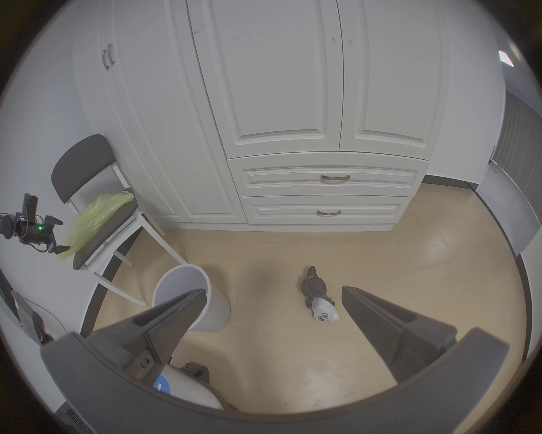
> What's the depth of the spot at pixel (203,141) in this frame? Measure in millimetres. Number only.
460
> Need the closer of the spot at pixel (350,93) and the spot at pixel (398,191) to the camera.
spot at pixel (350,93)
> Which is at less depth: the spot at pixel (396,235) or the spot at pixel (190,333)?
spot at pixel (190,333)
